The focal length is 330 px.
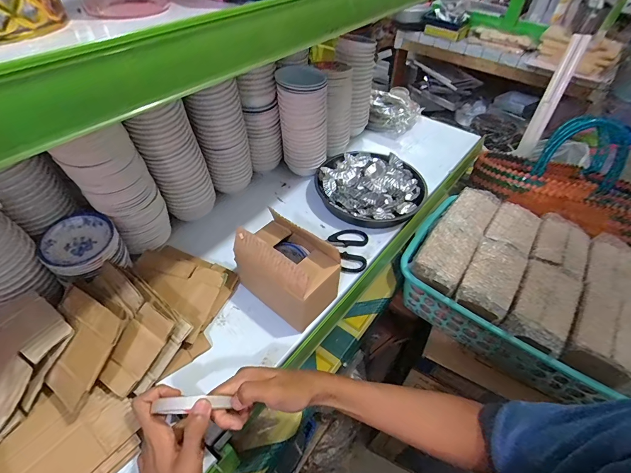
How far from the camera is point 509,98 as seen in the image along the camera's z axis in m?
2.078

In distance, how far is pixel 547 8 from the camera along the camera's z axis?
70.47 inches

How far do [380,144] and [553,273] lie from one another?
0.472 metres

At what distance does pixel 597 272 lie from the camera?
59.5cm

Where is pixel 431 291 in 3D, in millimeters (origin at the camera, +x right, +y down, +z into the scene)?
(216, 103, 613)

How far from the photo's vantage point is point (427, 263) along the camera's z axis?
0.609 m

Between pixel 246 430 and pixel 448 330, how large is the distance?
42.9 cm

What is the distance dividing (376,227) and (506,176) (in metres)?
0.385

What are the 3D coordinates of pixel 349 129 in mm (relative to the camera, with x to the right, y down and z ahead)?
(77, -240, 739)

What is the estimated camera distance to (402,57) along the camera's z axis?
88.26 inches

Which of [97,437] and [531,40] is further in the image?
[531,40]

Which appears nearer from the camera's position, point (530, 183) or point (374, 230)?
point (374, 230)

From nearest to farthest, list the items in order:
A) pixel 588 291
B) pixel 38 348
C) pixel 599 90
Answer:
pixel 38 348, pixel 588 291, pixel 599 90

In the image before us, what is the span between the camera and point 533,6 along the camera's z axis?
69.37 inches

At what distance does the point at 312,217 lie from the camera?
62.2 centimetres

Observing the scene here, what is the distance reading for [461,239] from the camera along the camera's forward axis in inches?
25.44

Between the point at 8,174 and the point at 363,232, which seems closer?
the point at 8,174

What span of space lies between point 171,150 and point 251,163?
0.193 meters

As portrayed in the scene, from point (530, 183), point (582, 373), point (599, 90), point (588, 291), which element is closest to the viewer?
point (582, 373)

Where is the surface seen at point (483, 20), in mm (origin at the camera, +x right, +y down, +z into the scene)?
(985, -1267, 1923)

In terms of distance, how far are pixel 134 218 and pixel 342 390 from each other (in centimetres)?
37.4

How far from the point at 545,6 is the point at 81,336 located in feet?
8.137

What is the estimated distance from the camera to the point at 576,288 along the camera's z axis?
22.45 inches
